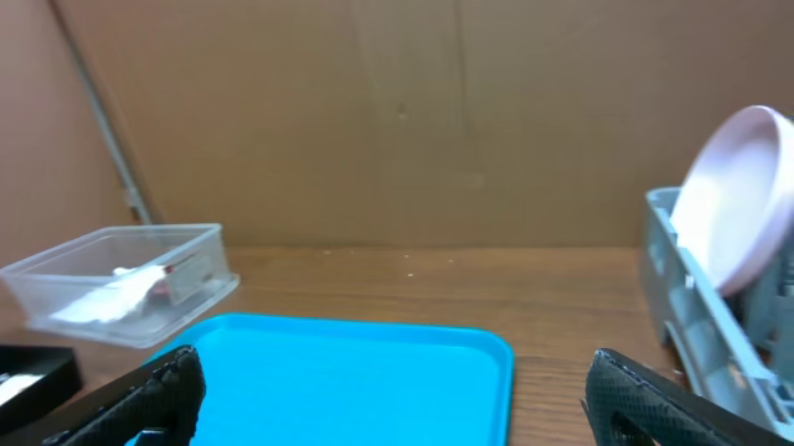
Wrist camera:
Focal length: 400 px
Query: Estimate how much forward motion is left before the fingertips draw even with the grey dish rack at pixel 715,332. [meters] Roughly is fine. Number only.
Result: 0.13
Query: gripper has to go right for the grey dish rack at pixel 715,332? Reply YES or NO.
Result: YES
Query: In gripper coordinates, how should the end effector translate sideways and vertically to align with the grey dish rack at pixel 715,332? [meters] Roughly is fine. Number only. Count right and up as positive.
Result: 0.21, -0.10
